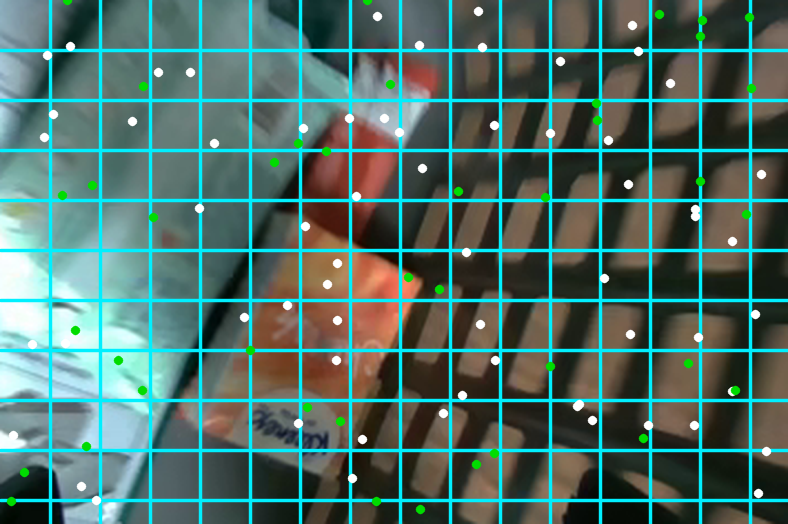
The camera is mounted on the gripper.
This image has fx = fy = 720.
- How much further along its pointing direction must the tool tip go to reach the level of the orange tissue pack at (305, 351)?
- 11.7 cm
